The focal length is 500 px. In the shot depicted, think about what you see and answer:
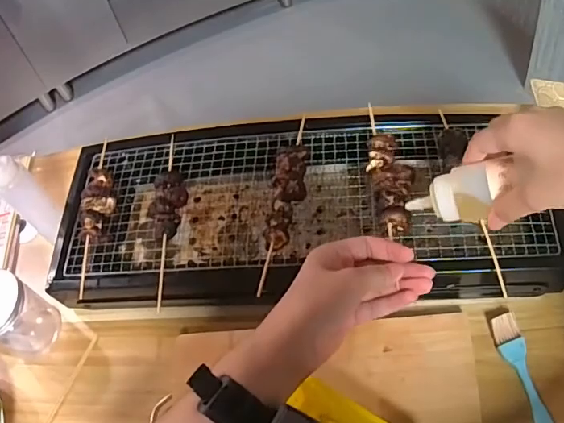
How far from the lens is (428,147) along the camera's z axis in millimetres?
569

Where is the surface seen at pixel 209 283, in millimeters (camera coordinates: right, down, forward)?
(-80, 79, 543)

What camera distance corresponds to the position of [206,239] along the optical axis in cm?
61.3

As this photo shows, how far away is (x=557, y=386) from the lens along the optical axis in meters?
0.451

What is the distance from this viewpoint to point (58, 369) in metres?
0.547

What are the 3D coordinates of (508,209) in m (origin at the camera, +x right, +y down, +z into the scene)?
(0.187, -0.008, 0.382)

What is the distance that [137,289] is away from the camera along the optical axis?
539 mm

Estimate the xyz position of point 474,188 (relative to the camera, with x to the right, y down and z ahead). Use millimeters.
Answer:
(164, -24, 404)

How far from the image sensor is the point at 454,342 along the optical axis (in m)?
0.482

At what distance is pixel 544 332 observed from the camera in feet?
1.600

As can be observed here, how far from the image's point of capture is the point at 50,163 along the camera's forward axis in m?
0.769

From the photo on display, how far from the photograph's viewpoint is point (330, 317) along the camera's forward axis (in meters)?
0.392
